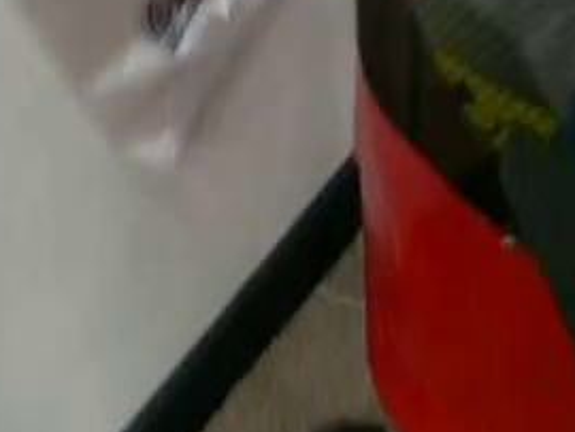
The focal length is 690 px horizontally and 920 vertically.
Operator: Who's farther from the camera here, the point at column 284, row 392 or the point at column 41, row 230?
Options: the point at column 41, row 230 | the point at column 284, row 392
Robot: the point at column 284, row 392
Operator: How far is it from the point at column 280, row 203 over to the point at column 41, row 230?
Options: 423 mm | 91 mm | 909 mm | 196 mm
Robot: 196 mm
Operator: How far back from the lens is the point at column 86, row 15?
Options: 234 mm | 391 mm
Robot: 391 mm
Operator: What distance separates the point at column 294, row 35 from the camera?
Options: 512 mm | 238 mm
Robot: 512 mm
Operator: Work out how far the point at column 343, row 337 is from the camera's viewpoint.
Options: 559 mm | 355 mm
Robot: 559 mm
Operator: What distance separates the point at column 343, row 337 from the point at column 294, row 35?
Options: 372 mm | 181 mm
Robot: 181 mm
